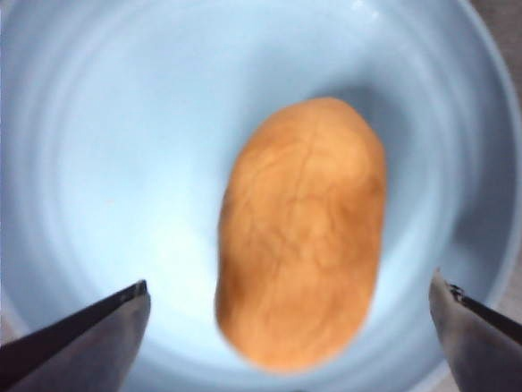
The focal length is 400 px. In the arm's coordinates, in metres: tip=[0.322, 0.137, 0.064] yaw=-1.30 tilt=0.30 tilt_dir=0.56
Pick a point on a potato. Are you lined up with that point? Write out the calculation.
Potato: at (304, 233)
Spot straight below the gripper: (296, 310)
Error right in the picture ~ 0.003 m
Error up in the picture ~ 0.025 m
Picture right, in the arm's axes = (cos(yaw), sin(yaw)) = (cos(-1.30), sin(-1.30)) = (0.267, -0.964)
Picture up, in the arm's axes = (-sin(yaw), cos(yaw)) = (0.964, 0.267)
Move = error right * picture right + error up * picture up = 0.003 * (0.267, -0.964) + 0.025 * (0.964, 0.267) = (0.025, 0.004) m
Target = tip + move = (0.322, 0.137) + (0.025, 0.004) = (0.347, 0.141) m
Length of the move = sqrt(0.025**2 + 0.004**2) = 0.025 m
Lined up (within 0.02 m)? 0.025 >= 0.02, so no
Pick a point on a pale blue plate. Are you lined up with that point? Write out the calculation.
Pale blue plate: at (107, 134)
Spot straight below the gripper: (296, 310)
Error right in the picture ~ -0.080 m
Error up in the picture ~ 0.056 m
Picture right, in the arm's axes = (cos(yaw), sin(yaw)) = (cos(-1.30), sin(-1.30)) = (0.267, -0.964)
Picture up, in the arm's axes = (-sin(yaw), cos(yaw)) = (0.964, 0.267)
Move = error right * picture right + error up * picture up = -0.080 * (0.267, -0.964) + 0.056 * (0.964, 0.267) = (0.033, 0.092) m
Target = tip + move = (0.322, 0.137) + (0.033, 0.092) = (0.355, 0.229) m
Length of the move = sqrt(0.033**2 + 0.092**2) = 0.098 m
Lined up (within 0.02 m)? 0.098 >= 0.02, so no
